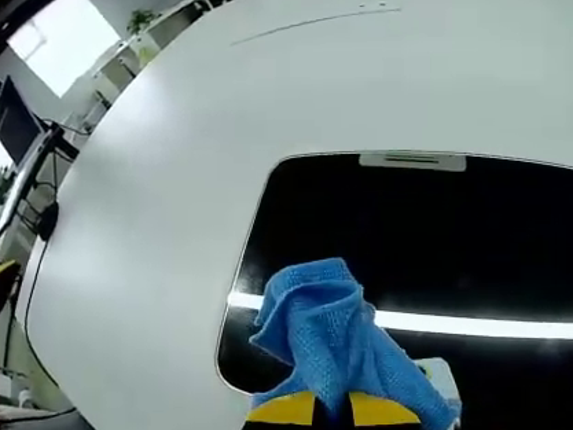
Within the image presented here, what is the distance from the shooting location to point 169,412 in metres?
0.15

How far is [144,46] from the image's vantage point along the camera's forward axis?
3.07 meters

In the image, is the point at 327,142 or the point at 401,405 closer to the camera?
the point at 401,405

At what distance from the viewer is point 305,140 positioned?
0.22 metres

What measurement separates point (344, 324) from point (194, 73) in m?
0.50

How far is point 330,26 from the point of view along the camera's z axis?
347 millimetres

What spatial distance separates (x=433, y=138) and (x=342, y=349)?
15.4 centimetres

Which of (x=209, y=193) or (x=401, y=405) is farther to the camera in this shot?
(x=209, y=193)

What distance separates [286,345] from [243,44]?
1.581 feet

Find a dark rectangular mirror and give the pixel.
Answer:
(439, 260)

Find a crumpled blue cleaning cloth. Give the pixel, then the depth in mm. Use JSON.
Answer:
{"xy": [335, 338], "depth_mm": 95}

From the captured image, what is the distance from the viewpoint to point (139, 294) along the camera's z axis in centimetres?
21.5

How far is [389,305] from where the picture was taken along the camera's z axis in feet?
0.42

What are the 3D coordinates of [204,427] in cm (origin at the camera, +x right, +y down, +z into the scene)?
(-5.5, 12.5, 13.5)

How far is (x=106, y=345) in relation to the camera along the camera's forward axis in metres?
0.21

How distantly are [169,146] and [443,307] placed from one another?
0.32m

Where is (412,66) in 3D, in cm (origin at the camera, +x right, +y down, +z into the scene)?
(11.2, -14.6, 22.9)

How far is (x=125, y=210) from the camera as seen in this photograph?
0.29m

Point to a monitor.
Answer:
(13, 122)

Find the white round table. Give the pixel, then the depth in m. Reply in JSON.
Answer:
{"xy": [177, 136], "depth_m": 0.326}
